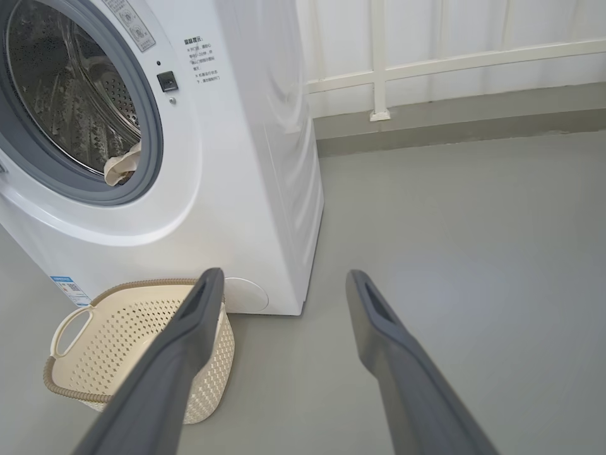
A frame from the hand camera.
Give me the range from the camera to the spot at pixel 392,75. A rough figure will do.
Around 106 cm.
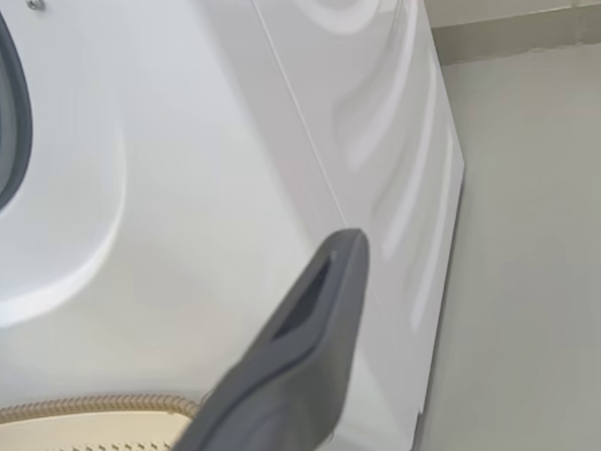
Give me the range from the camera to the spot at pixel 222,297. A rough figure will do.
Around 48 cm.
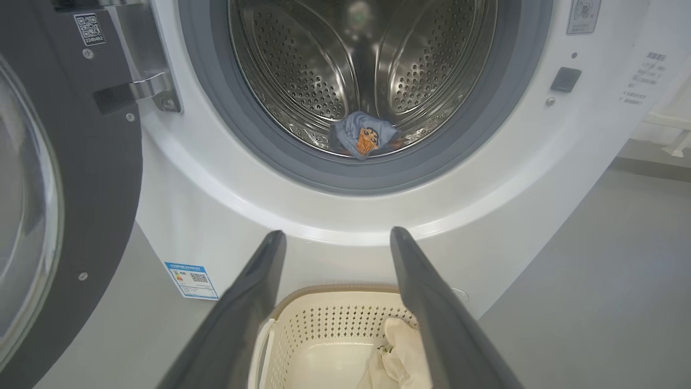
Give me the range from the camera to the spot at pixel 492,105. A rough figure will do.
Around 27 cm.
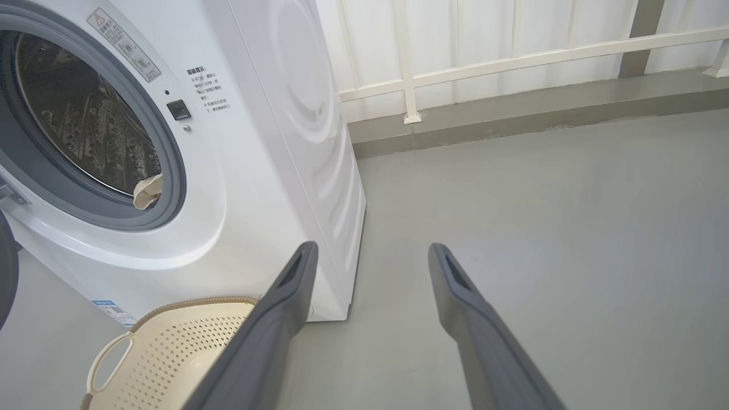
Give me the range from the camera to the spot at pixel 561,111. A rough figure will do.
Around 91 cm.
